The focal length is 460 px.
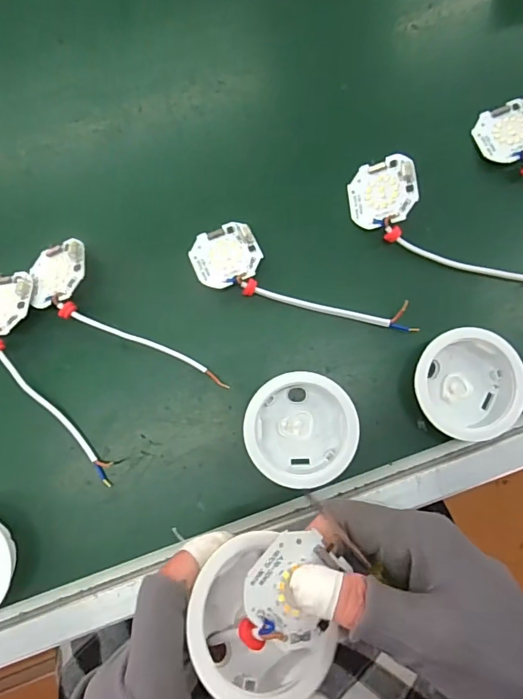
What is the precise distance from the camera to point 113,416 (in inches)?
12.68

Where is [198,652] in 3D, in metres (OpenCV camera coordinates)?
(-0.027, 0.130, 0.197)

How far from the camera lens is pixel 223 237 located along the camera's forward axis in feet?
1.092

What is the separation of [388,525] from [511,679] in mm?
69

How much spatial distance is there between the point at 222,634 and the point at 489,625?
4.78 inches

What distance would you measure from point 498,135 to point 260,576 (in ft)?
1.126

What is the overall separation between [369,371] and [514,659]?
181 millimetres

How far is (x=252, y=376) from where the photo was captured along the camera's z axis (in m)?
0.328

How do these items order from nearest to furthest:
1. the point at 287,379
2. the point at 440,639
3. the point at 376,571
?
the point at 440,639
the point at 376,571
the point at 287,379

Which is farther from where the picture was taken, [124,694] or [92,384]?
[92,384]

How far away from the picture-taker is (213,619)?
22.0 cm

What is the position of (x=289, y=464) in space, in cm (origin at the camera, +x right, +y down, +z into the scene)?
(1.9, 7.8, 31.3)

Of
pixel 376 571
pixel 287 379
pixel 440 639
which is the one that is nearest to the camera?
pixel 440 639

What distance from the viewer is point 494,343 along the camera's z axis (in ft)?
1.002

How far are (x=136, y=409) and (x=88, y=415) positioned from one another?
3.2 cm

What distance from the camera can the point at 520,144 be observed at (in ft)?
1.097

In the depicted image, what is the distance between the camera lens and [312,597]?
196 millimetres

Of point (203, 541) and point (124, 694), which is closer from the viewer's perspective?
point (124, 694)

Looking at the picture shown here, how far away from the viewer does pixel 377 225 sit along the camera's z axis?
33.0 cm

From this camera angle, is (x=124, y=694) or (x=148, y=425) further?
(x=148, y=425)

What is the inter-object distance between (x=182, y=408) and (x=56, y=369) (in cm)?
9.3

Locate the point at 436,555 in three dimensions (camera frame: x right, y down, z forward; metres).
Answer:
(0.077, 0.091, 0.202)

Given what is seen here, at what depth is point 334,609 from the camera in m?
0.193
